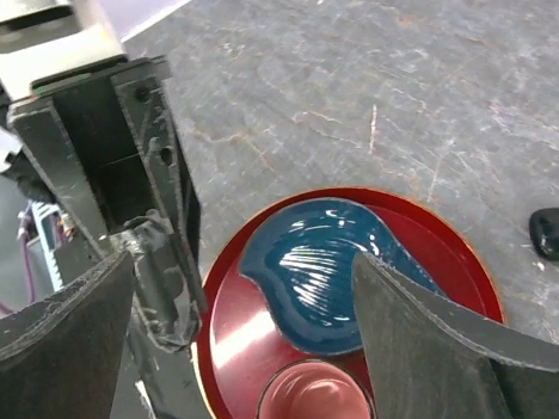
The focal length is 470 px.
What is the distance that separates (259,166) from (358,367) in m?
0.260

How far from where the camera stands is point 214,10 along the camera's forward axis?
28.10 inches

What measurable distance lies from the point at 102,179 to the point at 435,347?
0.698ft

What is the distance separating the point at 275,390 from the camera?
0.364 meters

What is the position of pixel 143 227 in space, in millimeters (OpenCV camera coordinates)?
(-65, 9, 221)

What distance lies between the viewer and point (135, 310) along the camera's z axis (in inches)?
9.01

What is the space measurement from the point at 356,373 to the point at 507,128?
317 millimetres

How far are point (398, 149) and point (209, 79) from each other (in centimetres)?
28.5

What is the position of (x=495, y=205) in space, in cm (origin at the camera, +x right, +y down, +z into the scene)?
(22.6, -0.4, 50.5)

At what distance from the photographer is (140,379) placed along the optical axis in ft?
1.656

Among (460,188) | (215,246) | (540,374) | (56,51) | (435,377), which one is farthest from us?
(215,246)

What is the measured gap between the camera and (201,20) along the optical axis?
2.332ft

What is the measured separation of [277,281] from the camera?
48.7 cm

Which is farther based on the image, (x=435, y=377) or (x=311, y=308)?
(x=311, y=308)

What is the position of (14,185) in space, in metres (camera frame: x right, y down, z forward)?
(-0.387, -0.035, 0.655)

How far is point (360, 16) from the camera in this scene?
64.5 cm

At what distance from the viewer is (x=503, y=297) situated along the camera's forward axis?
0.468 metres

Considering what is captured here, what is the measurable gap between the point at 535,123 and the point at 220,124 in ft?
1.230

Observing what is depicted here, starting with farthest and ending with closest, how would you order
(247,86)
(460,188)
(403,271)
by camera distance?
(247,86)
(460,188)
(403,271)

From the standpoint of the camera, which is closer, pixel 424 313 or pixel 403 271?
pixel 424 313

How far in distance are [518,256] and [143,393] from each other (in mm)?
413

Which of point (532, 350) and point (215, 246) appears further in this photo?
point (215, 246)

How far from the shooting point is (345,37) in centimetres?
63.6
